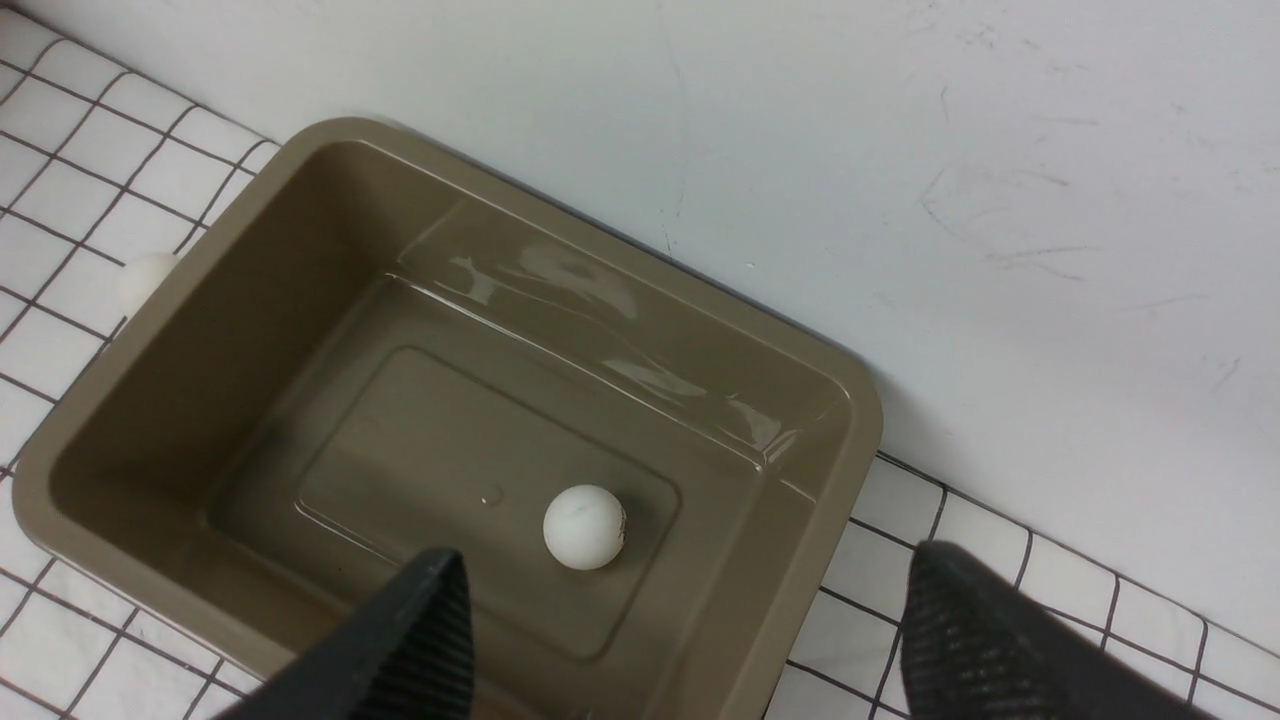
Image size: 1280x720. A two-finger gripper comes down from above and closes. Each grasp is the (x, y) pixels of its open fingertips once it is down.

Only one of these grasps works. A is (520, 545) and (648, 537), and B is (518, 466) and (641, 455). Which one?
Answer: A

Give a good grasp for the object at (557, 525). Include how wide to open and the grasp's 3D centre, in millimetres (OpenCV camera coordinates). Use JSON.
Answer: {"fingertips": [[525, 535], [643, 536]], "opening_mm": 59, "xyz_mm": [-37, 80, 454]}

